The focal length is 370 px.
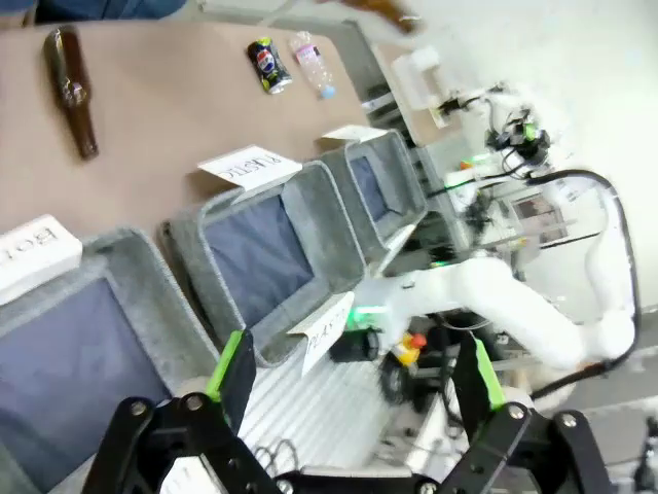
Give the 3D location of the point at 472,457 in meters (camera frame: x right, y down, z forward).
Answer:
(0.033, 0.046, 0.078)

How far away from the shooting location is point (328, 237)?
0.676 metres

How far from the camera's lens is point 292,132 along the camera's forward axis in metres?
0.743

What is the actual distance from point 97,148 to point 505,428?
51.8 centimetres

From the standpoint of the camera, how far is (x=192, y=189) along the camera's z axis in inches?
20.78

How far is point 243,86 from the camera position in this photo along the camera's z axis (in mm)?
669

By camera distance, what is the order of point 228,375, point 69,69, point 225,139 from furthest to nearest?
point 225,139 → point 69,69 → point 228,375

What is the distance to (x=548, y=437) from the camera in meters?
0.085

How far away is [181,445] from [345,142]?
2.568 ft

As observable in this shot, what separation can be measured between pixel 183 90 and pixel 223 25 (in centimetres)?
24.9

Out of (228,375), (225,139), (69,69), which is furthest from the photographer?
(225,139)

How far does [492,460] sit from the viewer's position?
0.075 metres

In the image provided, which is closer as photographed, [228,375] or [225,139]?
[228,375]

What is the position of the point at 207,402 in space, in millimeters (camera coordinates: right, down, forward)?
(-36, 38, 96)

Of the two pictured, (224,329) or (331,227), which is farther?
(331,227)

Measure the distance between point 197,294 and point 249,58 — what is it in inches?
21.54

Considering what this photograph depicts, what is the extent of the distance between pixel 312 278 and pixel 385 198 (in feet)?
1.121

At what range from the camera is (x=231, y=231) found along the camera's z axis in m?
0.558

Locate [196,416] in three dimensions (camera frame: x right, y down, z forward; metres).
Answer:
(-0.038, 0.041, 0.091)

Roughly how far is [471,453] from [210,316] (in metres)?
0.412

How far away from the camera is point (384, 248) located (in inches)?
27.97

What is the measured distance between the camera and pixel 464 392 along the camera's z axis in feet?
0.417
